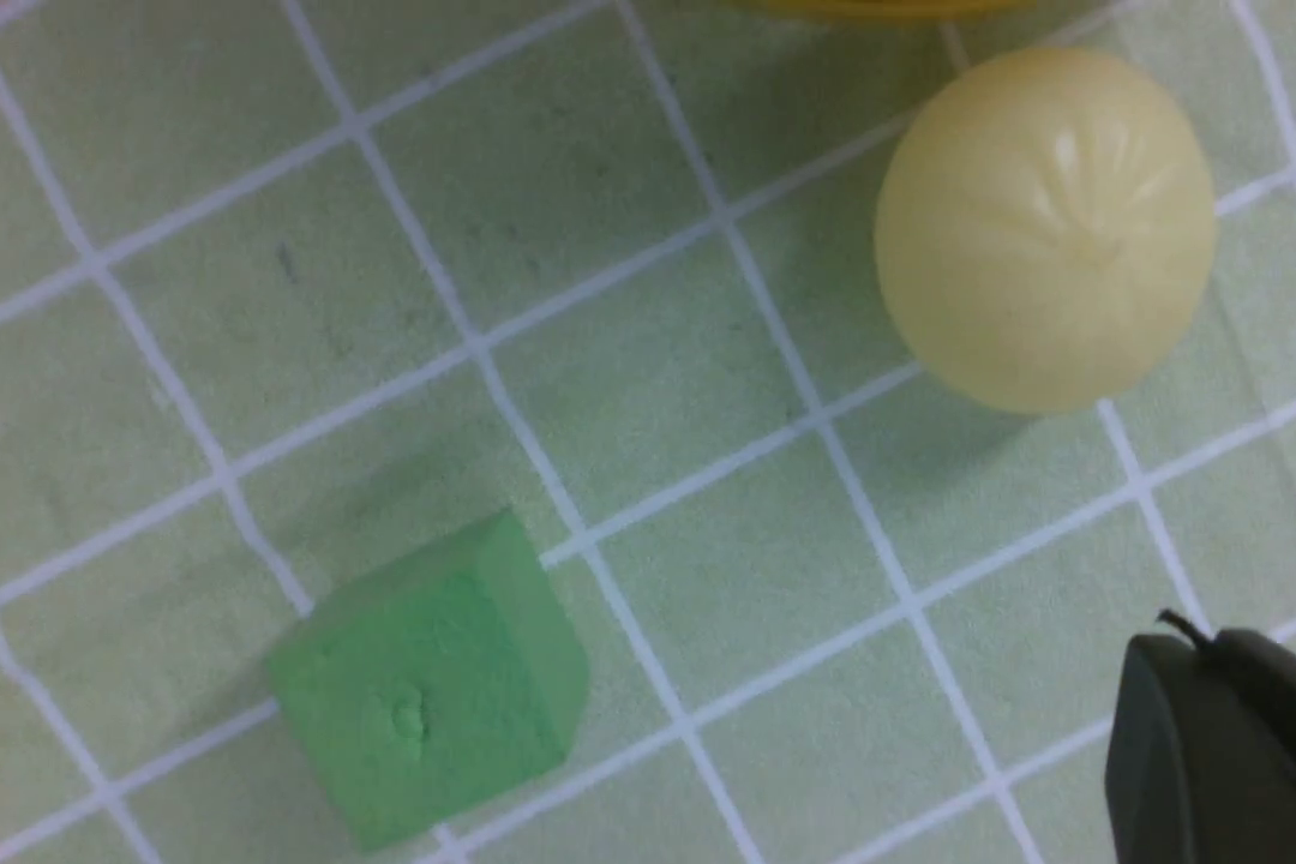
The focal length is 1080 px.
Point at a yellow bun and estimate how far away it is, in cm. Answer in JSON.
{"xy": [1048, 199], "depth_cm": 15.2}
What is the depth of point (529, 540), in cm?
18.3
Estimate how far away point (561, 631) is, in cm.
18.1
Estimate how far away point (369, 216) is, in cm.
18.0
